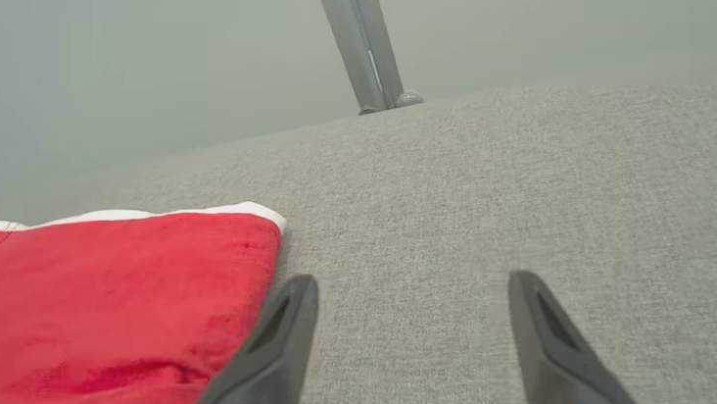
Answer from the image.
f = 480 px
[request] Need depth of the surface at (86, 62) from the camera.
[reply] about 0.782 meters
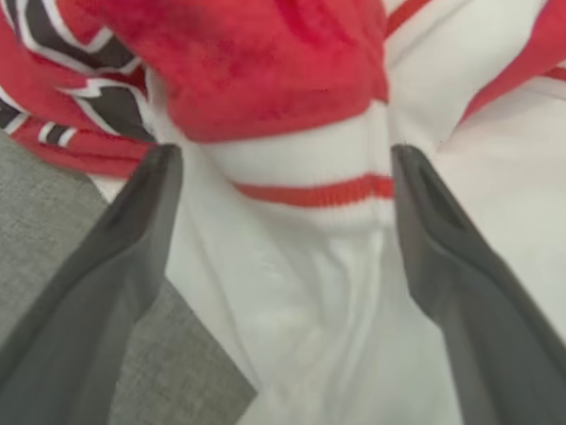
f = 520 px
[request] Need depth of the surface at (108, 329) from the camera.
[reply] about 0.072 meters
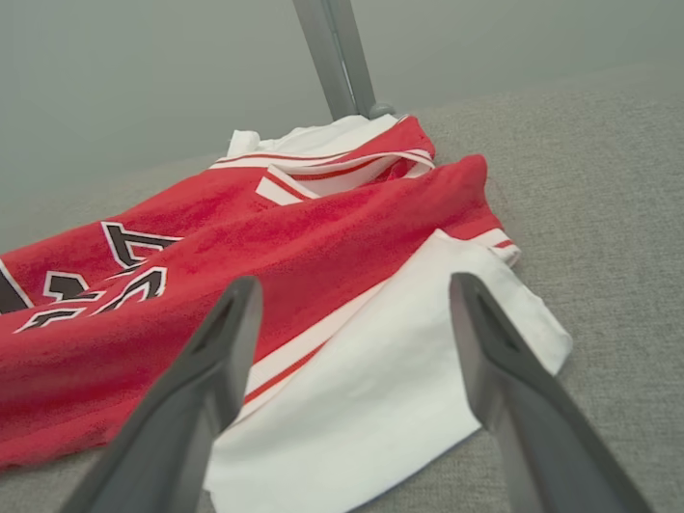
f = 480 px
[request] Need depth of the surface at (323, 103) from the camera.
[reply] about 0.712 meters
